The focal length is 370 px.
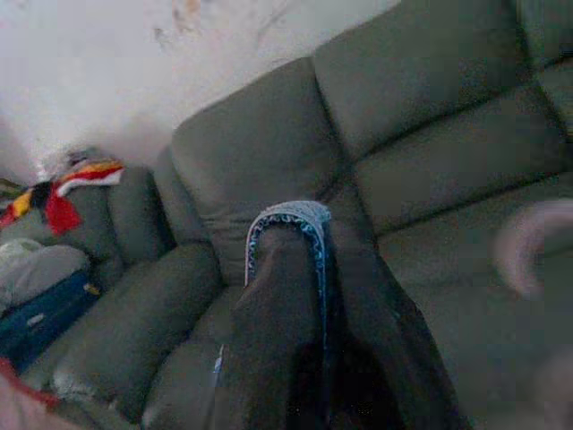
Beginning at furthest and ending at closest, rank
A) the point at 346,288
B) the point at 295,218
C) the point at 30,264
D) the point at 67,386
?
the point at 30,264, the point at 67,386, the point at 295,218, the point at 346,288

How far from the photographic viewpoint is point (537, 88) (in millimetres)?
898

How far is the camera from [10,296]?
1.003 m

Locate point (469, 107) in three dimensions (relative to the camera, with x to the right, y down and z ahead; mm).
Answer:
(484, -285, 953)

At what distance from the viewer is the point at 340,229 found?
87 millimetres

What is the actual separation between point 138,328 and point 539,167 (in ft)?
3.492

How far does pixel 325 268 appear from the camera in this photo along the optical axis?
79 mm

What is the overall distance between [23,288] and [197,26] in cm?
97.3

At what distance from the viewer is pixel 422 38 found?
92.7 cm

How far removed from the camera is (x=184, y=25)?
47.01 inches

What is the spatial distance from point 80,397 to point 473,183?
1.058 m

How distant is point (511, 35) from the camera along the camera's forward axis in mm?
891

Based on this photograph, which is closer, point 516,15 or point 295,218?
point 295,218

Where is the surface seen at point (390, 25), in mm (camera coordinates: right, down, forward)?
(274, -504, 956)

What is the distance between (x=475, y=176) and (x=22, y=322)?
1.281 metres

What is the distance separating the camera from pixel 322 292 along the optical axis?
0.246 ft

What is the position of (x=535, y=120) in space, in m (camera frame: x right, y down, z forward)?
(0.617, -0.233, 0.886)

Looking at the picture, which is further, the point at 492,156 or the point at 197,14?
the point at 197,14

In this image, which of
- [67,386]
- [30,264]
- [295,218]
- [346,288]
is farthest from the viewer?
[30,264]

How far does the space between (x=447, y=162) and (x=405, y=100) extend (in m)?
0.203

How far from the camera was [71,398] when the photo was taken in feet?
2.646

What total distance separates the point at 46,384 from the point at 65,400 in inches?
3.60
